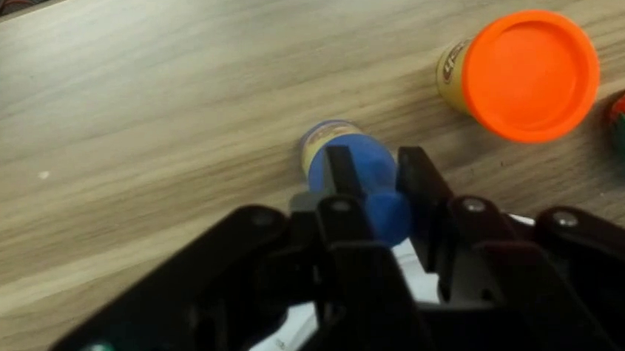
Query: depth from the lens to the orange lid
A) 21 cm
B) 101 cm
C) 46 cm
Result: A
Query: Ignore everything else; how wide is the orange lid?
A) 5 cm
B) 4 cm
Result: A
